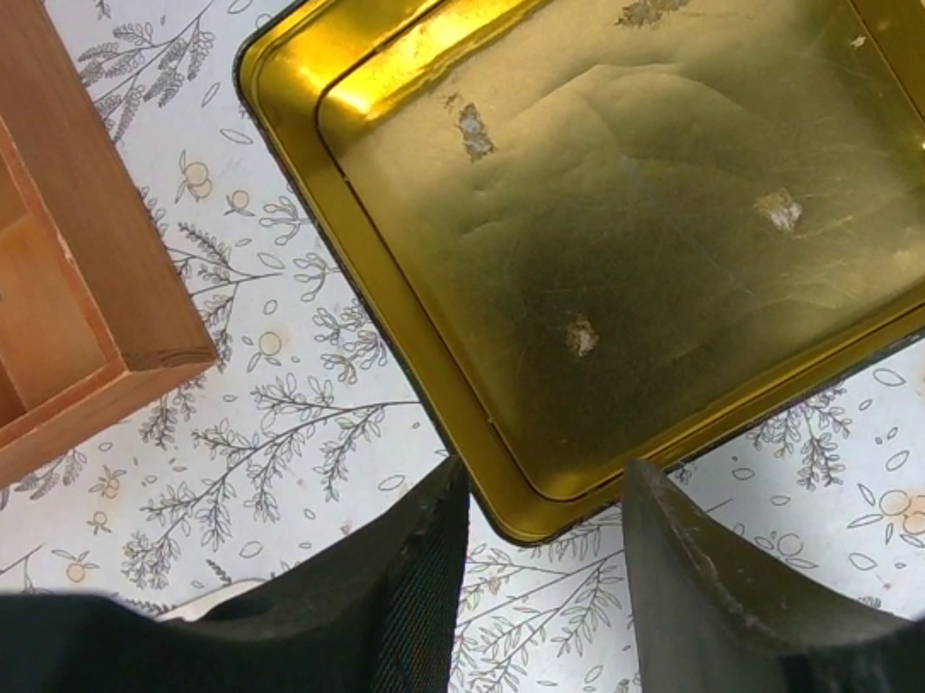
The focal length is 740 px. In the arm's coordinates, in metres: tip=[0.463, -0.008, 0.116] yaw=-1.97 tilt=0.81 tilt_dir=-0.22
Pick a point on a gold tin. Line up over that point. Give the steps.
Gold tin: pixel (672, 179)
Going straight down, the gripper lands at: (605, 413)
Gap right in the image ≈ 0.022 m
Gap up in the image ≈ 0.077 m
Image right, in the arm's axes = (cos(yaw), sin(yaw)) = (cos(-1.97), sin(-1.97)) = (-0.389, -0.921)
Image up, in the arm's axes = (-sin(yaw), cos(yaw)) = (0.921, -0.389)
Move = gap right * image right + gap up * image up = 0.022 * (-0.389, -0.921) + 0.077 * (0.921, -0.389) = (0.062, -0.050) m
Target = tip + move = (0.463, -0.008) + (0.062, -0.050) = (0.525, -0.058) m
Distance to move = sqrt(0.062^2 + (-0.050)^2) = 0.080 m
Lined up already (within 0.02 m)? 0.080 >= 0.02, so no
